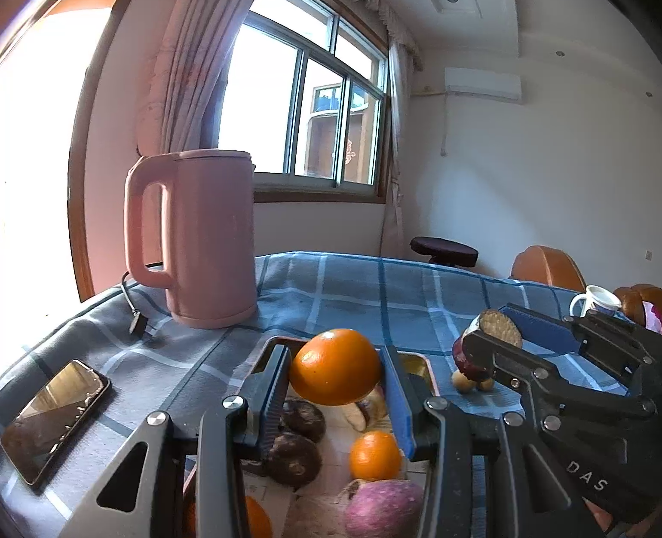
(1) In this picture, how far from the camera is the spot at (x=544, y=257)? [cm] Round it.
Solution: 115 cm
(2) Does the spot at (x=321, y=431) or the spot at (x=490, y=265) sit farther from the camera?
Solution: The spot at (x=490, y=265)
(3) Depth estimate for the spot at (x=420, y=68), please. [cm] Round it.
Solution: 211 cm
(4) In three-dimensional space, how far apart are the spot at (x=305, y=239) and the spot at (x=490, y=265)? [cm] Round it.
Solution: 182 cm
